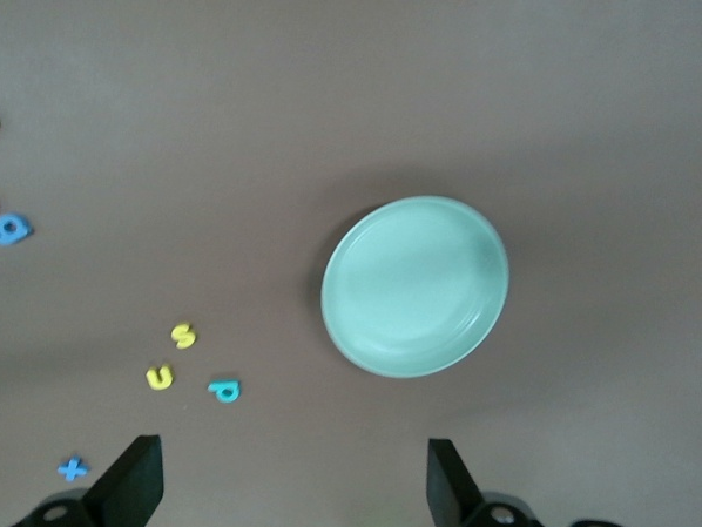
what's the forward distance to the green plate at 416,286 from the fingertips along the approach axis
Around 33.2 cm to go.

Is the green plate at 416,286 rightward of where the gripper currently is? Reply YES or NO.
YES

